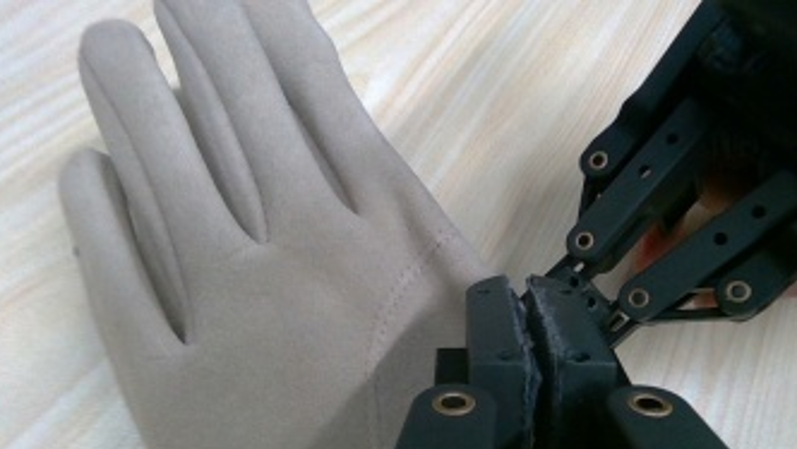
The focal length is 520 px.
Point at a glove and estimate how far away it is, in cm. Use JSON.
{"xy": [279, 265], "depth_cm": 16.2}
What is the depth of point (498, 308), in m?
0.102
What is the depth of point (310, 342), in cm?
14.9
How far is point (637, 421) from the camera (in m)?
0.069
